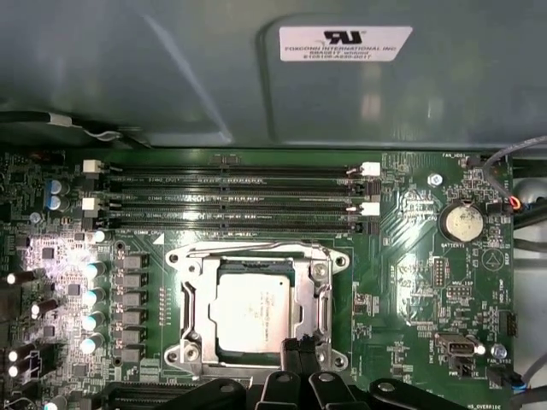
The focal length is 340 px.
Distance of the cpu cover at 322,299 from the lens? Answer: 183 mm
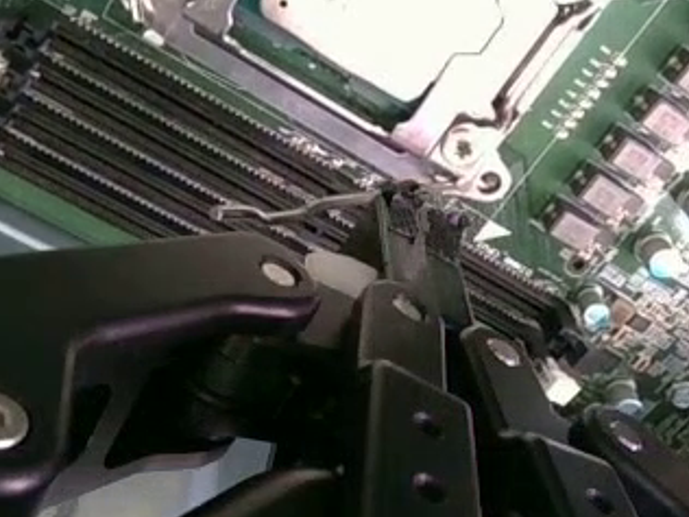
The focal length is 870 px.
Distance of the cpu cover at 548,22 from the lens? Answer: 176 mm
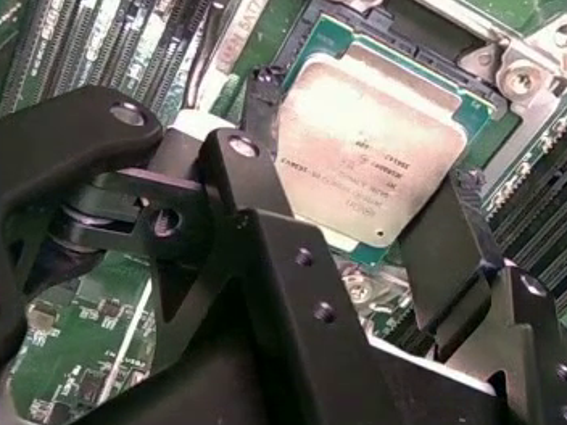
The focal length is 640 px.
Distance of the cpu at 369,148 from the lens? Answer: 144 mm
